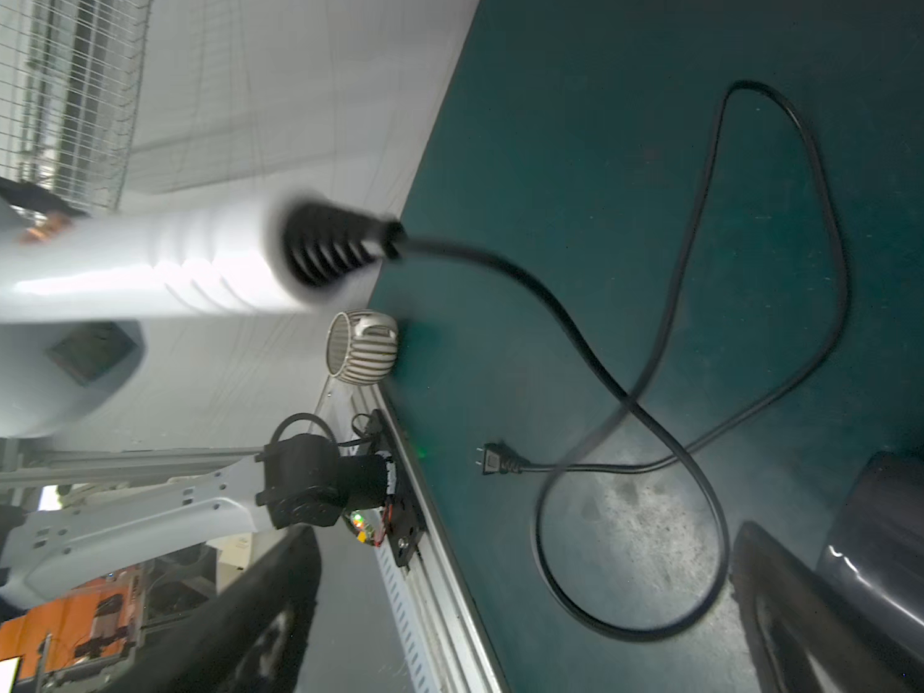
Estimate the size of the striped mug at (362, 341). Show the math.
Physical size ≈ 10.1 cm
Edges: (360, 385), (364, 310)
Size in the image = √((364 - 360)² + (385 - 310)²) = 75 px
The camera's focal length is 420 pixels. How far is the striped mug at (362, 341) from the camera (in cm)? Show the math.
Depth = focal length · physical size / size in the image = 420 · 10.1 / 75 = 56.6 cm
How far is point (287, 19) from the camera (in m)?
0.526
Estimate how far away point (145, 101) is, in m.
0.494
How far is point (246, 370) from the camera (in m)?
0.718
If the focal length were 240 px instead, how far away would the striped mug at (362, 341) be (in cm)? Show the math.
Depth = focal length · physical size / size in the image = 240 · 10.1 / 75 = 32.3 cm
